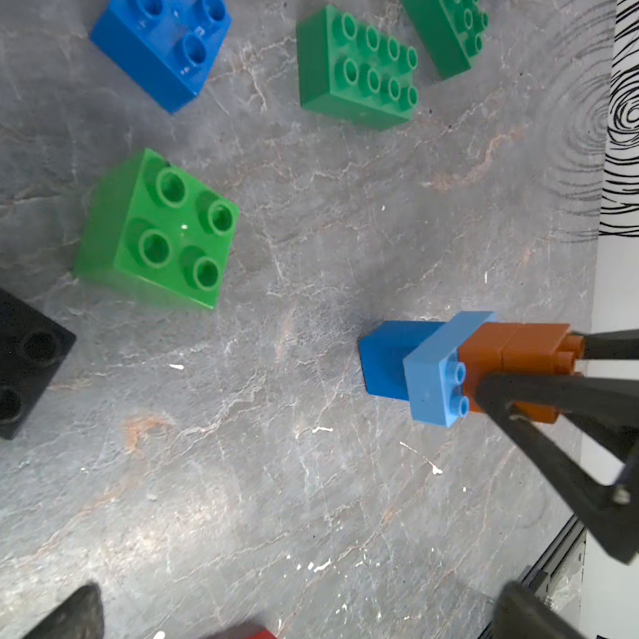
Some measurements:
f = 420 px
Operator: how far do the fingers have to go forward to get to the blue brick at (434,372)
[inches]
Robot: About 4.2 in along the axis.
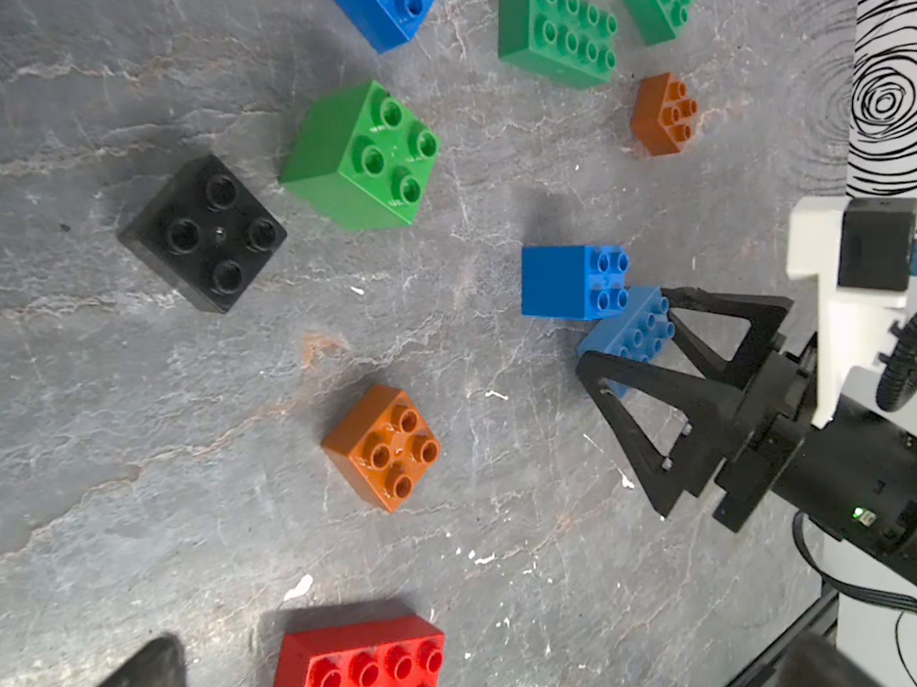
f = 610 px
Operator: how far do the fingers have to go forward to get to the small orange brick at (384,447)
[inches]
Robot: About 4.5 in along the axis.
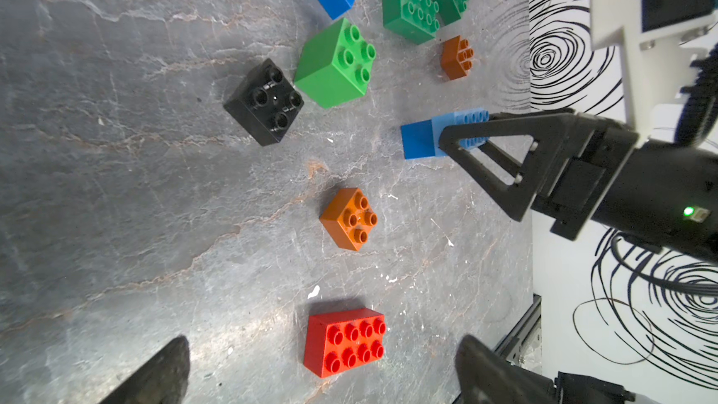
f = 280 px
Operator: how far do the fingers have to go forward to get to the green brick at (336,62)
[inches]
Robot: About 4.4 in along the axis.
